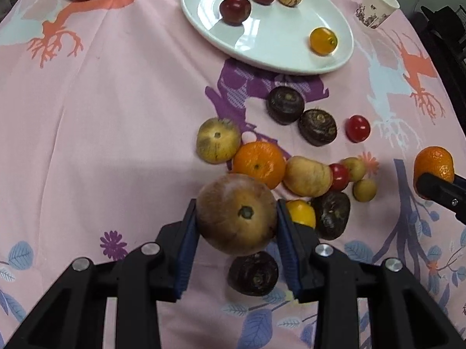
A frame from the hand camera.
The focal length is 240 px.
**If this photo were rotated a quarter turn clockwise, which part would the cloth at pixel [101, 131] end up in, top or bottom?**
top

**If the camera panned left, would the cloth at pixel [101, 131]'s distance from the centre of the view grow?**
no

